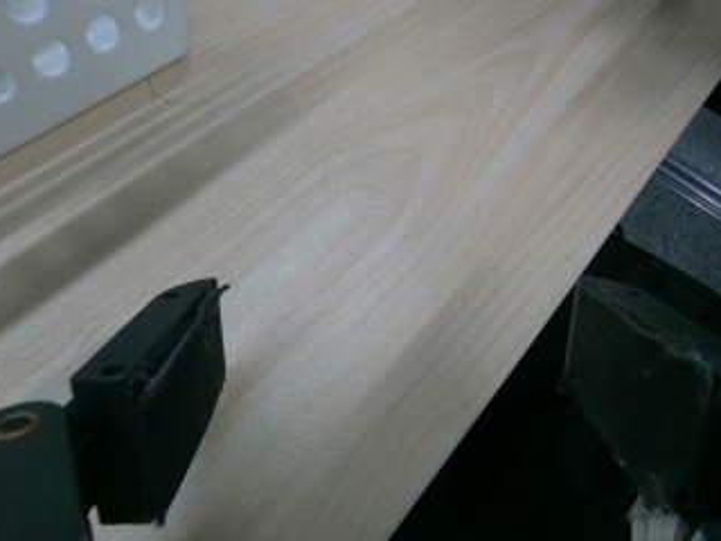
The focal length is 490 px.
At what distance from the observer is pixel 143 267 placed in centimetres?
12.3

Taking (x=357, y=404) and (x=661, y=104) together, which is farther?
(x=661, y=104)

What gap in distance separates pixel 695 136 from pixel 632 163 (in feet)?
4.680

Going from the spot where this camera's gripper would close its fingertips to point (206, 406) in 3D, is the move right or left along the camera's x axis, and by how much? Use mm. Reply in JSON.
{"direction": "left", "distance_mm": 37}

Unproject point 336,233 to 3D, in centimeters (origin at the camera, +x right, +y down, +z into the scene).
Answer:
(-0.7, -1.0, 13.7)

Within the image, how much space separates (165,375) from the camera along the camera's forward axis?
2.71 inches

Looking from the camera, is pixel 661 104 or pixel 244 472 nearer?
pixel 244 472

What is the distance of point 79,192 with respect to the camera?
130mm

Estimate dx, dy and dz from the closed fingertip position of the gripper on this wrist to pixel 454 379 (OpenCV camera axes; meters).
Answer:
(0.014, 0.020, 0.009)

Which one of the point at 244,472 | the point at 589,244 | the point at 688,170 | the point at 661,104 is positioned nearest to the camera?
the point at 244,472

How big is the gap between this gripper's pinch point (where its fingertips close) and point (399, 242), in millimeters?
30

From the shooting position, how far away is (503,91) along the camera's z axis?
0.581 feet

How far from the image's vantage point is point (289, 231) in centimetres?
13.5

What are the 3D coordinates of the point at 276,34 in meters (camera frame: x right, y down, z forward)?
(-0.030, -0.083, 0.172)

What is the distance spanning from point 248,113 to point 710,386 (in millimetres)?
138

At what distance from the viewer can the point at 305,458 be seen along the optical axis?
0.108m

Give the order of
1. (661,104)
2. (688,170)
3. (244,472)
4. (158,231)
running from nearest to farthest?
(244,472) < (158,231) < (661,104) < (688,170)

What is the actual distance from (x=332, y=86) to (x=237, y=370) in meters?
0.101

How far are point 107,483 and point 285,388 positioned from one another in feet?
0.173

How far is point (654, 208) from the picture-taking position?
115.8 cm

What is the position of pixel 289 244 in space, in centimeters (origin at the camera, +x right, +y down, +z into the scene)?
(-1.9, -0.7, 13.3)

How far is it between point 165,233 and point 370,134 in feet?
0.230

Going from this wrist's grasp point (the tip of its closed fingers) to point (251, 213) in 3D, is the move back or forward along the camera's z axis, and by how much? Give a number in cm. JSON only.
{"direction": "forward", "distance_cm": 2.2}

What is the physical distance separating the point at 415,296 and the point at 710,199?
4.529ft

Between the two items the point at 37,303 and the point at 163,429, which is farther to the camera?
the point at 37,303

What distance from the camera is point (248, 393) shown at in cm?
11.3

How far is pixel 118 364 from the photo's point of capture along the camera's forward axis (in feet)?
0.210
